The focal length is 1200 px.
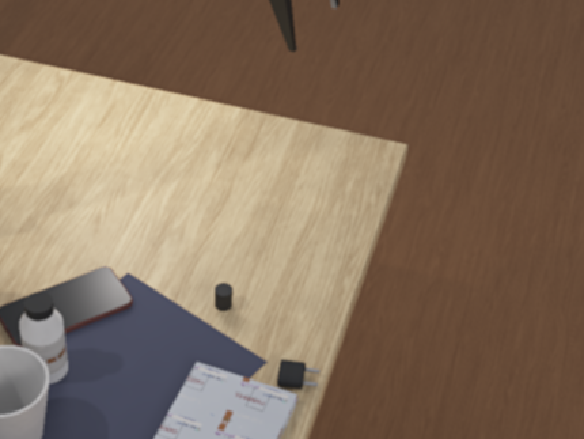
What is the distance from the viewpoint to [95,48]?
2812mm

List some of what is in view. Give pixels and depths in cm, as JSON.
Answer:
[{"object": "cap", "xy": [223, 296], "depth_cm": 136.9}, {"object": "phone", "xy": [74, 302], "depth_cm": 137.1}]

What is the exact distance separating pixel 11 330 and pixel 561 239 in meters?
1.381

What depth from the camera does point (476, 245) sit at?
7.855ft

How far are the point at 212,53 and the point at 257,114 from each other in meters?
1.197

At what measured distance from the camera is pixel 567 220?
2.462 m

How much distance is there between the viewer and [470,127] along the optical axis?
2669mm

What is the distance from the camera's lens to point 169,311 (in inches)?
54.31

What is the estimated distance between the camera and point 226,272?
1432 mm

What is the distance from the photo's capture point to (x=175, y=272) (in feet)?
4.683

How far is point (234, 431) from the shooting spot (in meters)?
1.246

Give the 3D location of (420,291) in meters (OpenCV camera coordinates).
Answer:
(0.243, 0.137, 2.292)

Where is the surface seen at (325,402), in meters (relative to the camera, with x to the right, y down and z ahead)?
(0.058, 0.318, 2.083)

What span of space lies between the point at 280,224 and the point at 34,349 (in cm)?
37.7
